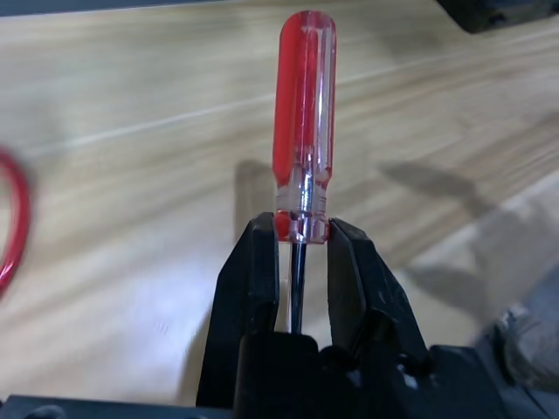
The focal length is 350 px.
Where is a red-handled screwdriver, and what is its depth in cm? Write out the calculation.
Position in the image: (302, 122)
Edges: (273, 171), (331, 173)
Apparent size = sqrt((331 - 273)^2 + (173 - 171)^2) = 58 px
Physical size: about 2.0 cm
Depth = focal length * physical size / apparent size = 350 * 2.0 / 58 = 12.1 cm
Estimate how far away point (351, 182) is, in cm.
21.3
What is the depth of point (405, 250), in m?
0.196
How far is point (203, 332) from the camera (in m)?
0.156
